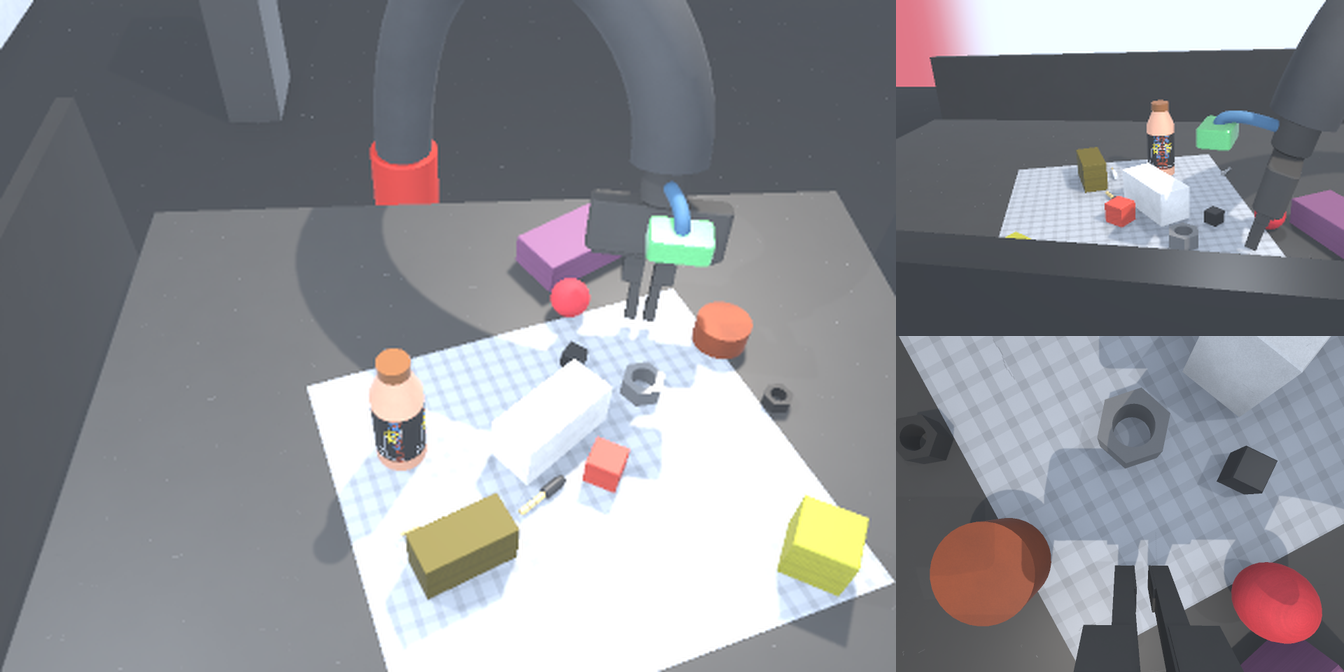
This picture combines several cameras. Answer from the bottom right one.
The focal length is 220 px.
What depth would a depth sensor at the camera report for the block at [1246, 470]? No need to be exact. Tell me briefly.
=> That's 13cm.
What's the range from the camera to the nut at [1141, 411]? No need to be exact. Tell me briefly.
=> It's roughly 14cm from the lens.
Do you think the cap at [989, 570] or the surface at [1093, 408] is closer to the camera? Tell me briefly.
=> Closer: the cap at [989, 570]
So is the surface at [1019, 518] further from the camera than 7cm, would you say? Answer yes or no.
=> Yes
Camera-wise, the ball at [1276, 602] or the surface at [1250, 508], which is closer? Tell me briefly.
=> The ball at [1276, 602], by the look of it.
